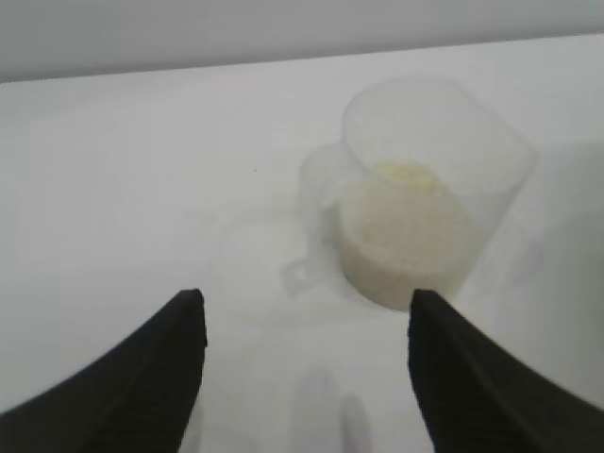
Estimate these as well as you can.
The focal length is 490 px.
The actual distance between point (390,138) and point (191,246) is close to 108 mm.
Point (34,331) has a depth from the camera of 204 mm.
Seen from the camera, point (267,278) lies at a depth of 225 mm.
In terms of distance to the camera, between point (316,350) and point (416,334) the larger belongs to point (316,350).
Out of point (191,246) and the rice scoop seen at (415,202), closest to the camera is the rice scoop seen at (415,202).
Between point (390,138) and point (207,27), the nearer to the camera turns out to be point (390,138).
